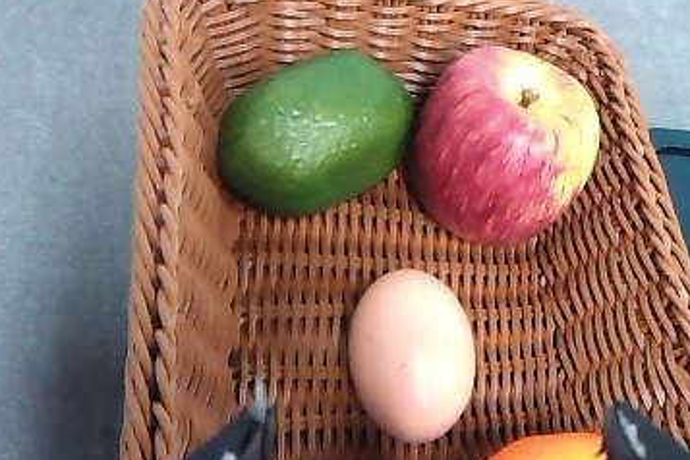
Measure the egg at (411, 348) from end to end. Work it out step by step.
True size ≈ 5.8 cm
Edge pixels: (411, 271), (411, 441)
Size in the image = 441 - 271 = 170 px
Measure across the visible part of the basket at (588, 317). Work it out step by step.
True size ≈ 19.8 cm
Edge pixels: (133, 233), (689, 261)
Size in the image = √((689 - 133)² + (261 - 233)²) = 557 px
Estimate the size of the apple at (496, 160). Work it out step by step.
True size ≈ 7.6 cm
Edge pixels: (459, 235), (545, 62)
Size in the image = √((545 - 459)² + (235 - 62)²) = 193 px
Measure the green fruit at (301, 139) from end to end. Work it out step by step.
True size ≈ 7.5 cm
Edge pixels: (223, 175), (406, 91)
Size in the image = √((406 - 223)² + (175 - 91)²) = 201 px
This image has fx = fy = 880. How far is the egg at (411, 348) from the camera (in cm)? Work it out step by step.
Distance = focal length × true size / size in the image = 880 × 5.8 / 170 = 30.0 cm
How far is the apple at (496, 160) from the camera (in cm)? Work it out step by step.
Distance = focal length × true size / size in the image = 880 × 7.6 / 193 = 34.7 cm
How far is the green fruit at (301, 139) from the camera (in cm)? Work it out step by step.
Distance = focal length × true size / size in the image = 880 × 7.5 / 201 = 32.8 cm
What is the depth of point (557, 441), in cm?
27.6
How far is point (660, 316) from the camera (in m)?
0.326
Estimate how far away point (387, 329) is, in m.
0.297
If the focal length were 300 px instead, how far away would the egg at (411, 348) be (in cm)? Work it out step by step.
Distance = focal length × true size / size in the image = 300 × 5.8 / 170 = 10.2 cm
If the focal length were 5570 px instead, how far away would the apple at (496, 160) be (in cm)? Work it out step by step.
Distance = focal length × true size / size in the image = 5570 × 7.6 / 193 = 219.3 cm
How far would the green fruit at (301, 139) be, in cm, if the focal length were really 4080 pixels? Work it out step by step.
Distance = focal length × true size / size in the image = 4080 × 7.5 / 201 = 152.2 cm
